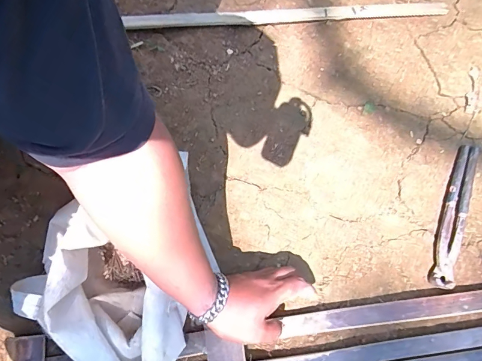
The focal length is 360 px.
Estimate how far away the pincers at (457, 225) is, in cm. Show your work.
Endpoints: (467, 144), (439, 288)
True size ≈ 21.5 cm
Size in the image = √((467 − 439)² + (288 − 144)²) = 147 px
Distance = focal length × true size ÷ size in the image = 360 × 21.5 ÷ 147 = 52.7 cm
